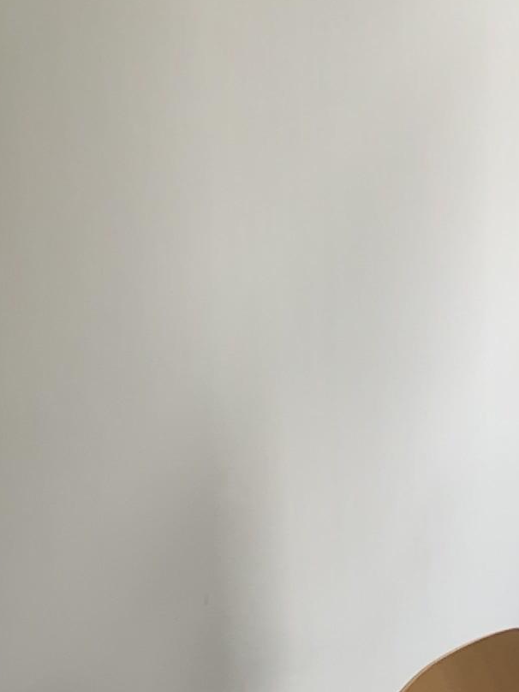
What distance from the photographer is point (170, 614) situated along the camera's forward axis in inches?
89.3

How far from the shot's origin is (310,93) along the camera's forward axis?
7.86ft

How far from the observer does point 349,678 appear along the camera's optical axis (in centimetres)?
270

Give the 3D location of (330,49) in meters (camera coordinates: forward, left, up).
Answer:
(2.42, -0.12, 0.52)

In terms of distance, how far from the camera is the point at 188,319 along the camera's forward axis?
2.22m

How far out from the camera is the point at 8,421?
1.95 meters

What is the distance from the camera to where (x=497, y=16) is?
2822 mm

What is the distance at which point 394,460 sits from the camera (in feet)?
8.95

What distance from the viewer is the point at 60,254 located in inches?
78.5

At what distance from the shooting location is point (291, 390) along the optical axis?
246 cm
